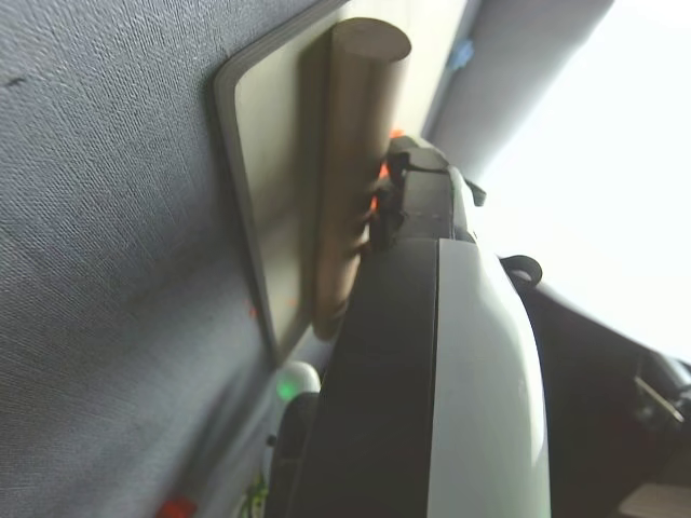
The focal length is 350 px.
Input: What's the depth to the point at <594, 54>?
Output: It's roughly 31.3 cm from the lens.
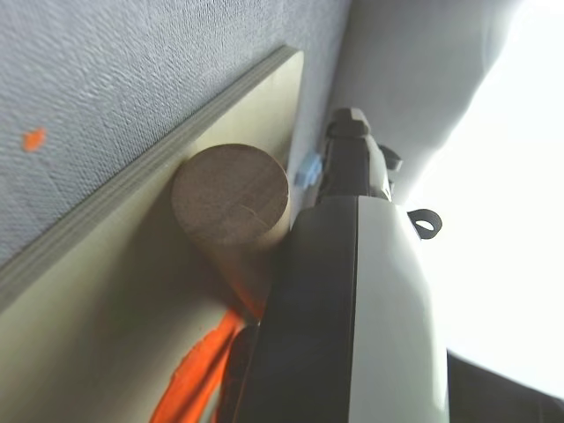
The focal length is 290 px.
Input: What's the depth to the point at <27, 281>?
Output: It's roughly 5.5 cm from the lens.
